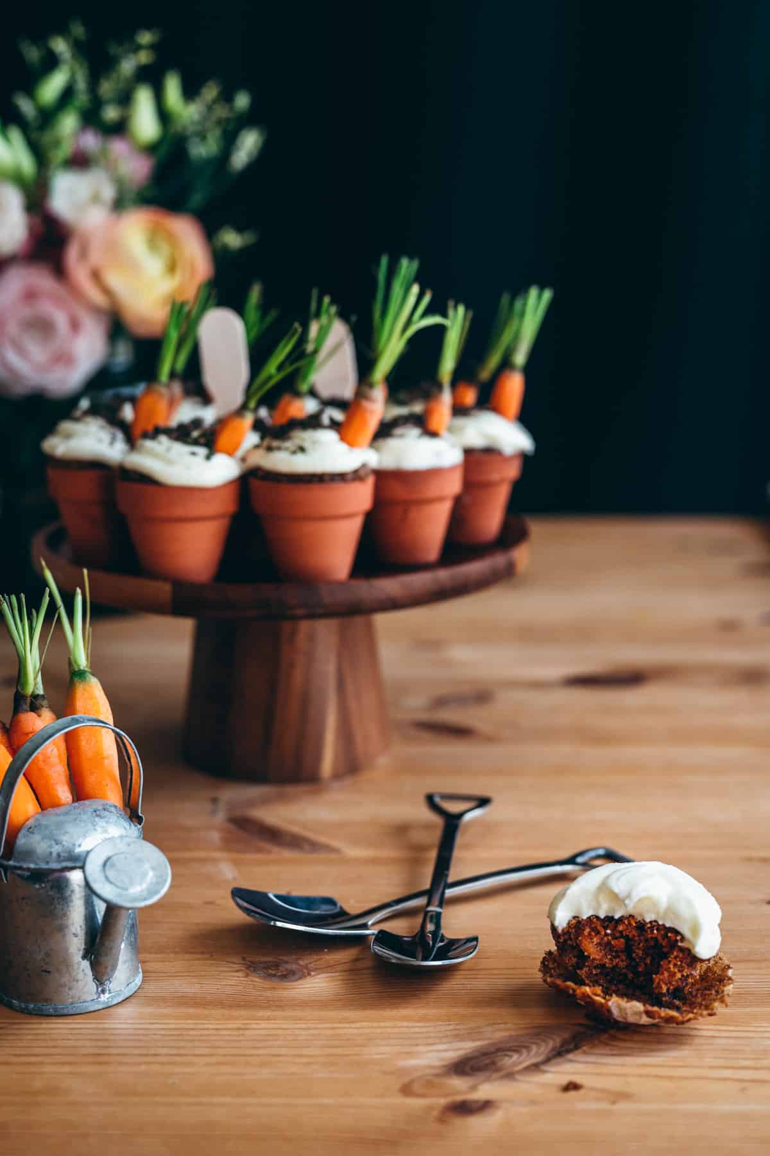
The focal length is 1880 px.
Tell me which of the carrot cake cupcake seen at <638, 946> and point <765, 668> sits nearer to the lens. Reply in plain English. The carrot cake cupcake seen at <638, 946> is the nearer one.
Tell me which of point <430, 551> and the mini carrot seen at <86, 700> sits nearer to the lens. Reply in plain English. The mini carrot seen at <86, 700> is the nearer one.
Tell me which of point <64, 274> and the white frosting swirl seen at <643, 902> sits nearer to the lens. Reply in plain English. The white frosting swirl seen at <643, 902> is the nearer one.
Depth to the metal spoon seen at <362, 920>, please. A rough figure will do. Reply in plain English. It's about 730 mm away.
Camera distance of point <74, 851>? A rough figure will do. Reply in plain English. Depth: 653 mm.
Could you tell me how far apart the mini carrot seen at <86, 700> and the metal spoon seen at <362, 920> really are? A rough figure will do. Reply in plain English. About 139 mm, straight-line.
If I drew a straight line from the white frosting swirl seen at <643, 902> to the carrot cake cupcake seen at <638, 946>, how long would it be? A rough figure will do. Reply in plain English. 16 mm or so.
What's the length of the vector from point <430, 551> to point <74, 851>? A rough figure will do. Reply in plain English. Roughly 281 mm.
